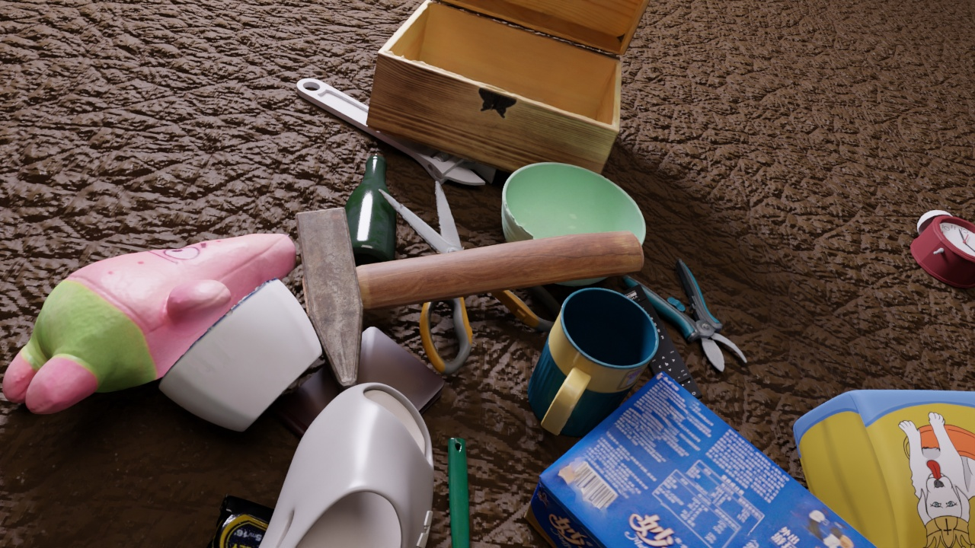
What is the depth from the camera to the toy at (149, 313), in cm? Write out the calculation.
Edges: (14, 357), (293, 266)
True size across the view ≈ 22.5 cm
Size in the image = sqrt((293 - 14)^2 + (357 - 266)^2) = 293 px
Focal length ≈ 700 px
Depth = focal length * true size / size in the image = 700 * 22.5 / 293 = 53.8 cm
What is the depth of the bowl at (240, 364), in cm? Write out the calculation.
Edges: (296, 298), (185, 410)
True size across the view ≈ 11.7 cm
Size in the image = sqrt((296 - 185)^2 + (410 - 298)^2) = 158 px
Depth = focal length * true size / size in the image = 700 * 11.7 / 158 = 51.8 cm
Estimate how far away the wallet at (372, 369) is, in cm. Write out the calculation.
Edges: (298, 436), (406, 350)
True size across the view ≈ 11.3 cm
Size in the image = sqrt((406 - 298)^2 + (436 - 350)^2) = 138 px
Depth = focal length * true size / size in the image = 700 * 11.3 / 138 = 57.3 cm
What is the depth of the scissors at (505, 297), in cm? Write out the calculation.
Edges: (382, 189), (462, 365)
True size across the view ≈ 18.1 cm
Size in the image = sqrt((462 - 382)^2 + (365 - 189)^2) = 193 px
Depth = focal length * true size / size in the image = 700 * 18.1 / 193 = 65.6 cm
